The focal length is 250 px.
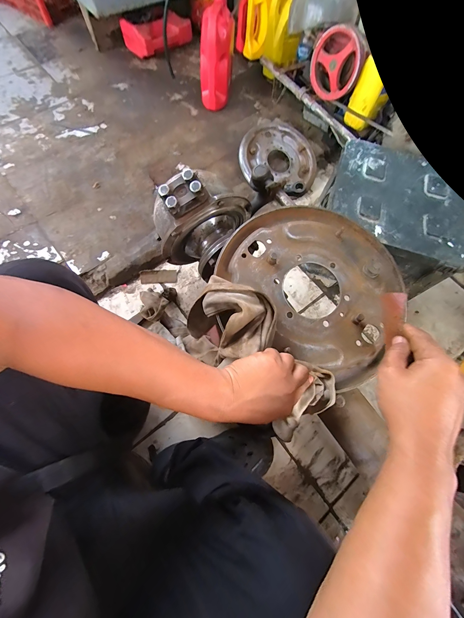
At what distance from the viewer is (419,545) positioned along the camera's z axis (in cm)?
18.7

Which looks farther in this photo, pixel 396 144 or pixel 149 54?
pixel 149 54

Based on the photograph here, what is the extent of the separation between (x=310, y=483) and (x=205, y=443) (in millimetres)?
323

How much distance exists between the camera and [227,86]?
0.950 metres

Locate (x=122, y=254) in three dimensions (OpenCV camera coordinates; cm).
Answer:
(-34.2, -16.8, 77.9)

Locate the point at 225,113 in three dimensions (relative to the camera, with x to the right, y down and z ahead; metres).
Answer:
(-0.025, -0.796, 1.018)

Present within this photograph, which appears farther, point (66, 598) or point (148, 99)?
point (148, 99)

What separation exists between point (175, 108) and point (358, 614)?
4.487 ft

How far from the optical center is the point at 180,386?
0.242 m

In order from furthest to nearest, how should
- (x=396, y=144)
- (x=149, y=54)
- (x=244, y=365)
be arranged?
(x=149, y=54)
(x=396, y=144)
(x=244, y=365)

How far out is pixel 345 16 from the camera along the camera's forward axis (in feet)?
2.598

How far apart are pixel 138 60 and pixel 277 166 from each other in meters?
0.789

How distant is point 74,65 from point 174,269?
1.025 metres

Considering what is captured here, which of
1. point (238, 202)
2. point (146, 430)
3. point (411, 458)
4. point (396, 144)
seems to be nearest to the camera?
point (411, 458)

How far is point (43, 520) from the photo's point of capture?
8.49 inches

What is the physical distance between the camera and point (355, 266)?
0.404 m

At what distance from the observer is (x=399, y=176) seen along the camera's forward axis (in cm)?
69.1

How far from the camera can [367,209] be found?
2.116 feet

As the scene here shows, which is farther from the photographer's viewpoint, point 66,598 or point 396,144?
point 396,144

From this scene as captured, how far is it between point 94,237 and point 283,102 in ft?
3.029

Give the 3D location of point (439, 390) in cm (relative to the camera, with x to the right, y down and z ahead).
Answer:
(18.8, 7.3, 22.6)

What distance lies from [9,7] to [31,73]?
1.224 feet

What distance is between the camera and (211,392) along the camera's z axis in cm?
25.1
